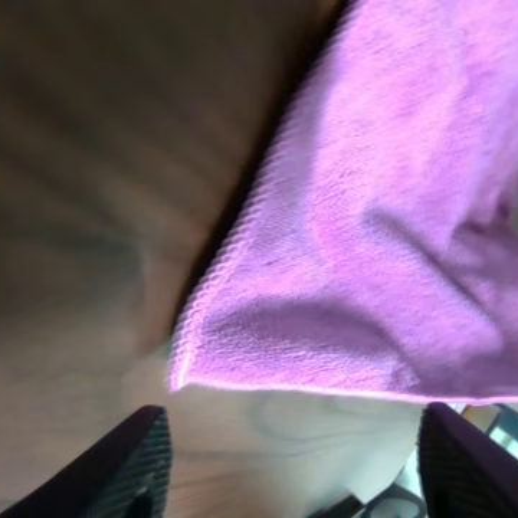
Tell me whether the purple cloth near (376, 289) is left or right of the end effector.
a: right
b: left

a

By how much should the gripper move forward to bring its tips level with the purple cloth?
a: 0.301m
b: 0.172m
c: 0.099m
d: 0.056m

c

